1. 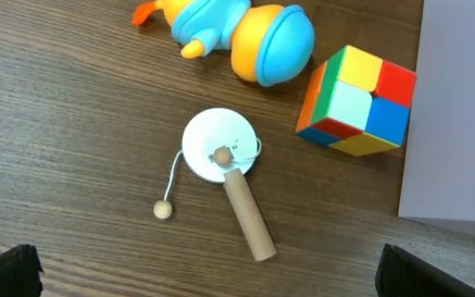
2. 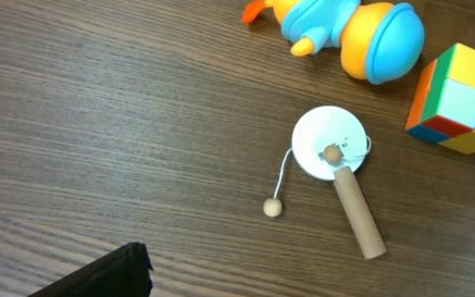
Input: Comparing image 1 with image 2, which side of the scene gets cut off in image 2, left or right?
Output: right
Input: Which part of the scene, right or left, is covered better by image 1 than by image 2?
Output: right
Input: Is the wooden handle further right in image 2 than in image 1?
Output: yes
